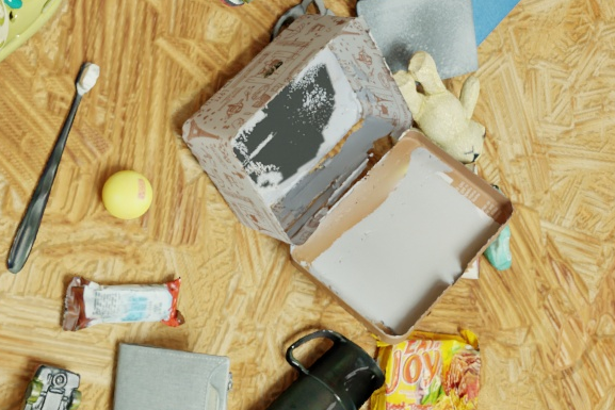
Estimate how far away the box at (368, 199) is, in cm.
86.7
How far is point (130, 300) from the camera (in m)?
0.797
